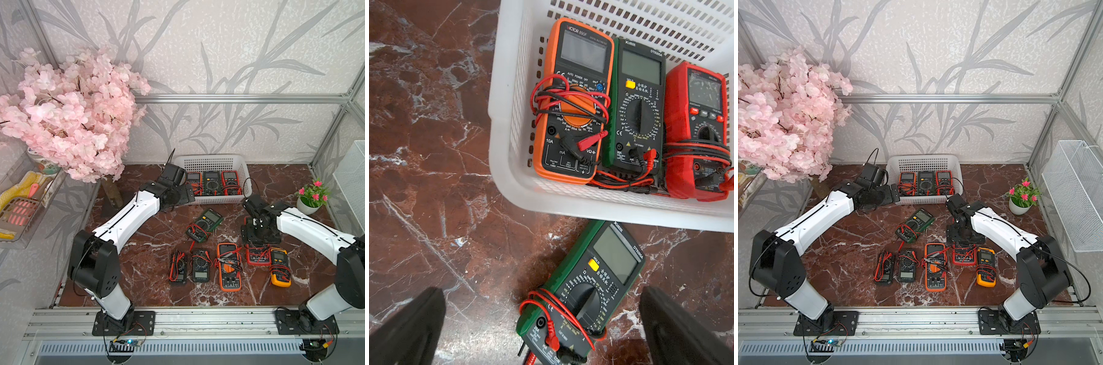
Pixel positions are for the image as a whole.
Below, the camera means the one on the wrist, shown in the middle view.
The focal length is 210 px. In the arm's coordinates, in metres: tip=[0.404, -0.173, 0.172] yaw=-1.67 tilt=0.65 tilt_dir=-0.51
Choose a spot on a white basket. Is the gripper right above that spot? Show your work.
White basket: pixel (646, 214)
Spot straight below the gripper: (503, 242)
Error right in the picture ≈ 0.111 m
Error up in the picture ≈ 0.032 m
Picture right, in the arm's axes = (cos(yaw), sin(yaw)) = (cos(-1.67), sin(-1.67)) = (-0.099, -0.995)
Picture up, in the arm's axes = (-sin(yaw), cos(yaw)) = (0.995, -0.099)
Move = error right × picture right + error up × picture up = 0.111 × (-0.099, -0.995) + 0.032 × (0.995, -0.099) = (0.021, -0.114) m
New position = tip + move = (0.404, -0.173) + (0.021, -0.114) = (0.425, -0.287) m
Distance to move = √(0.021² + (-0.114)²) = 0.116 m
Lined up (within 0.02 m)? 0.116 ≥ 0.02, so no
